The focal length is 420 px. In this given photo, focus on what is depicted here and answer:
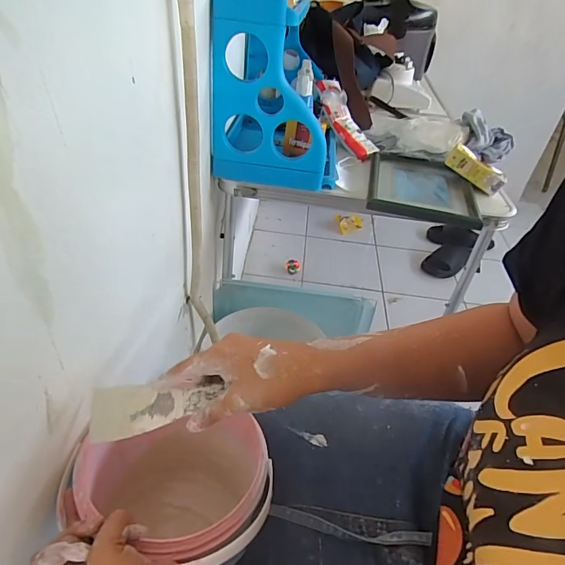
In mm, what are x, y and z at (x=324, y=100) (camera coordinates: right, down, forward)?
(102, -444, 997)

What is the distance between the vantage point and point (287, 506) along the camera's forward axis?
416 mm

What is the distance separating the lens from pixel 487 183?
835 millimetres

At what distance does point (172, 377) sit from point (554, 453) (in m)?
0.30

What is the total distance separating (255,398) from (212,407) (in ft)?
0.15

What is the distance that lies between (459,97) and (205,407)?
1980 mm

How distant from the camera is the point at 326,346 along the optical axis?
37.1 cm

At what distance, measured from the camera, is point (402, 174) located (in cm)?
87.9

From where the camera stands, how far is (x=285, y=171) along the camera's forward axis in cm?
78.7

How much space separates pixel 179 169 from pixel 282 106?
10.47 inches

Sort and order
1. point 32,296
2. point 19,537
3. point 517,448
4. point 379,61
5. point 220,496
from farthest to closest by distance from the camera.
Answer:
point 379,61
point 220,496
point 19,537
point 32,296
point 517,448

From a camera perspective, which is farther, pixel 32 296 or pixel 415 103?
pixel 415 103

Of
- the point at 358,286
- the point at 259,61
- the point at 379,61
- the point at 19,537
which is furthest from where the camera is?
the point at 358,286

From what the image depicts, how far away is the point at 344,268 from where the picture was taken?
1.60 metres

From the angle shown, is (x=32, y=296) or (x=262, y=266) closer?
(x=32, y=296)

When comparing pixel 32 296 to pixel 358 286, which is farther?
pixel 358 286

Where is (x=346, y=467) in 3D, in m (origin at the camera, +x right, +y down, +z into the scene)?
(0.066, 0.191, 0.441)

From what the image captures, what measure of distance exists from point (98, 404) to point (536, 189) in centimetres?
264.1

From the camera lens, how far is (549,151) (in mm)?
2211

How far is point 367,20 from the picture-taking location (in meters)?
1.20

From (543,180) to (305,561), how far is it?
2581 millimetres

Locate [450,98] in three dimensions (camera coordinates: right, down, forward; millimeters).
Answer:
(763, -839, 1872)

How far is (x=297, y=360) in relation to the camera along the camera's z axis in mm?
363
